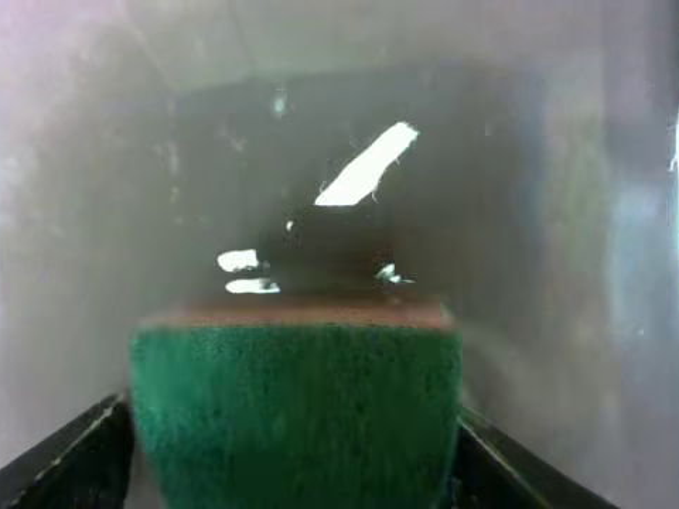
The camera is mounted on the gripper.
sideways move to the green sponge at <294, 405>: right by 0.3 centimetres
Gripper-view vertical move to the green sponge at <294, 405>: up
